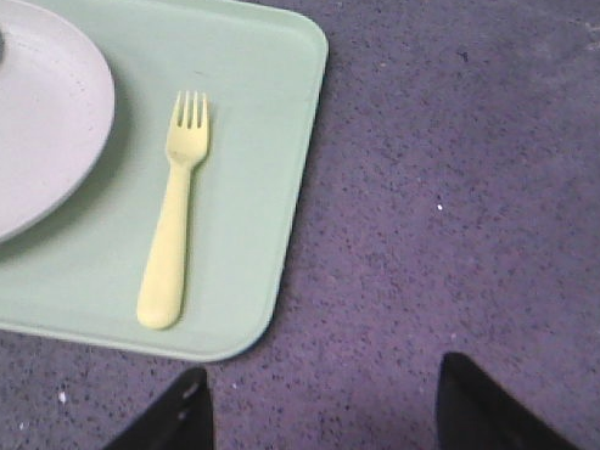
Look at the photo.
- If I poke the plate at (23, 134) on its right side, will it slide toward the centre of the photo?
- No
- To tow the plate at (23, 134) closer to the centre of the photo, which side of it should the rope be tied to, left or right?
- Right
